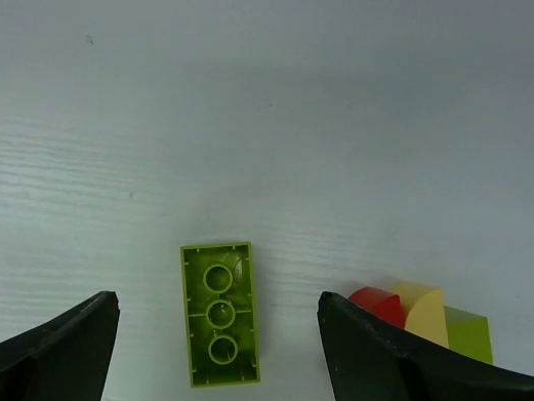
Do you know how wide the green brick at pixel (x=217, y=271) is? approximately 0.031 metres
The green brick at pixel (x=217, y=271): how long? approximately 0.064 metres
